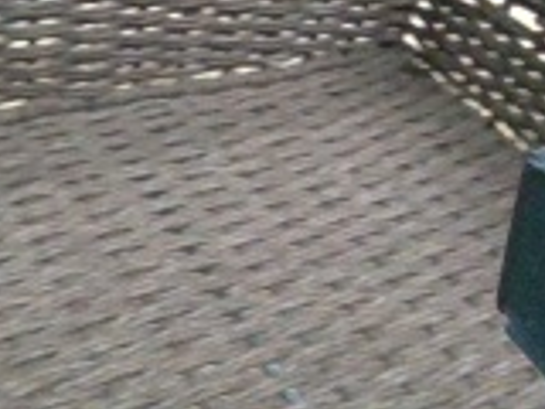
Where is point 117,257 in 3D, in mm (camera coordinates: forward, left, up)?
(290, 62, -21)

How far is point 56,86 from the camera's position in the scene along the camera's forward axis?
1.084ft

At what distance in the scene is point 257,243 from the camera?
313 millimetres

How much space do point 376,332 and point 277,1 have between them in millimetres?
171

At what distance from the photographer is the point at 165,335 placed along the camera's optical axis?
0.889 feet

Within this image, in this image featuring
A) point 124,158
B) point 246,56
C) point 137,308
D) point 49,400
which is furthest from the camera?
point 246,56

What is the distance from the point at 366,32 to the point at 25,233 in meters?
0.228

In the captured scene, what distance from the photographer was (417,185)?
1.187 ft

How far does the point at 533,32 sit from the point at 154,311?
22.5 cm

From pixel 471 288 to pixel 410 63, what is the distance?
0.516ft

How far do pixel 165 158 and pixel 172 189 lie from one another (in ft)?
0.065

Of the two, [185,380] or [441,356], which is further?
[441,356]

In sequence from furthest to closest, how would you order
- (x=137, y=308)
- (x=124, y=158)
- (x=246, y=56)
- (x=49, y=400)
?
(x=246, y=56)
(x=124, y=158)
(x=137, y=308)
(x=49, y=400)

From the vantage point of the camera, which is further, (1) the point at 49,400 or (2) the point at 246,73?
(2) the point at 246,73

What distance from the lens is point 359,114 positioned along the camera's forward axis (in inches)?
15.28

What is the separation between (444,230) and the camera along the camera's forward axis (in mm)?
346

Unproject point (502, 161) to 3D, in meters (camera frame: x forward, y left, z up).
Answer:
(0.387, -0.112, 0.022)

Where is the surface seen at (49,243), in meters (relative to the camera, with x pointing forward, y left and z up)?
(0.285, 0.088, -0.016)

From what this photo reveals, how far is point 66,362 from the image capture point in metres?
0.252

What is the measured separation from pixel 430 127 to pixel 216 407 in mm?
200

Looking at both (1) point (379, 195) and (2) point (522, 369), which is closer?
(2) point (522, 369)

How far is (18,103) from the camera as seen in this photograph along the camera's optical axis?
0.325 metres

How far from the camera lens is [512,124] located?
0.395 meters
